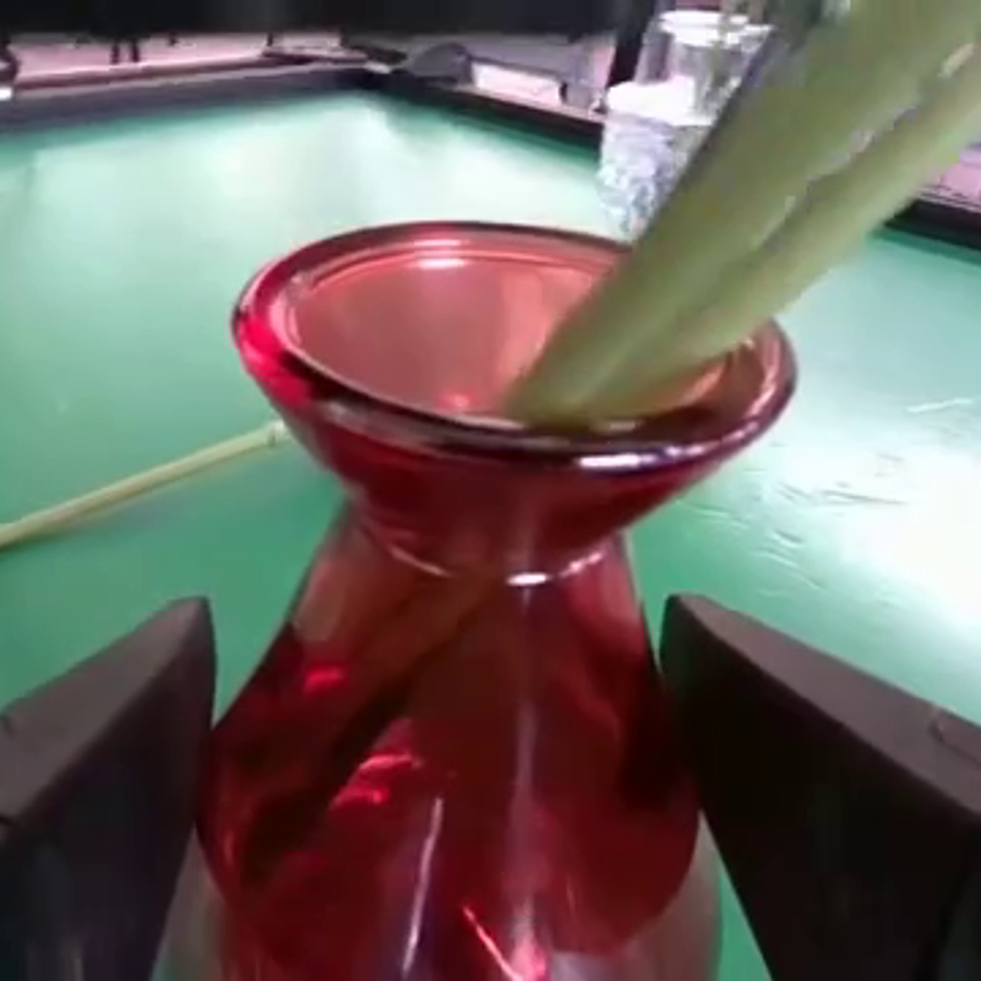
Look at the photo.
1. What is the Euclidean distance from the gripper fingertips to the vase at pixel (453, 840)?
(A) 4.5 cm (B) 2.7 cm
B
